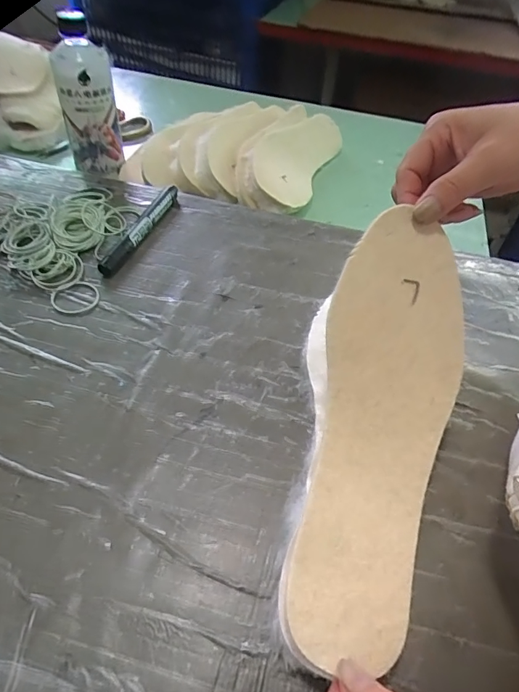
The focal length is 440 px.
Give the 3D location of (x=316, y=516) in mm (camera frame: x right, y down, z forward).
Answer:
(33, 97, 251)

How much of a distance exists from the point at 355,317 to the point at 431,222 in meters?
0.090

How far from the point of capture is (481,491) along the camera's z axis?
30.4 centimetres

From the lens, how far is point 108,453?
310 mm

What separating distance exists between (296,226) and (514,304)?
232 mm

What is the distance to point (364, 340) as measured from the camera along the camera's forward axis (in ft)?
0.948

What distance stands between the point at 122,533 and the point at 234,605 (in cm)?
8.2

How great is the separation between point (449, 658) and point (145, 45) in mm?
1763

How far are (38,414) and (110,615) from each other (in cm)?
15.0

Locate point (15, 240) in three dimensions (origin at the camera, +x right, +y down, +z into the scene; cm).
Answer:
(-24.1, -10.5, 43.5)

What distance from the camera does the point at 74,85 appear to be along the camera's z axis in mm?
507

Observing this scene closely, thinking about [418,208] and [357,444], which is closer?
[357,444]

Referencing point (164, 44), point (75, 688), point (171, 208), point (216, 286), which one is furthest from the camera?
point (164, 44)

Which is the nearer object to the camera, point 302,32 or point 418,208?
point 418,208

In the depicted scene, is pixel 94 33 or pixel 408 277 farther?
pixel 94 33

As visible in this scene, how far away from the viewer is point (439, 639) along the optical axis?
245 millimetres

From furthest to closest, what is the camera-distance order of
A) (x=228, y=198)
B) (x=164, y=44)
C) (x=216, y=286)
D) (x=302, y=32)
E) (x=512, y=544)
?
(x=164, y=44), (x=302, y=32), (x=228, y=198), (x=216, y=286), (x=512, y=544)

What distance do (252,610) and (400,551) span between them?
9.1cm

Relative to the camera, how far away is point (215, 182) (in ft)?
1.759

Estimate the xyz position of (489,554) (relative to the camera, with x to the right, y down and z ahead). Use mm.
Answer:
(144, 131, 276)

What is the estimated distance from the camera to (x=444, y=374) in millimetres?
296

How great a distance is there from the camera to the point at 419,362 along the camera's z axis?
11.53 inches

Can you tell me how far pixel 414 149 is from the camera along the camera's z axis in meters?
0.311
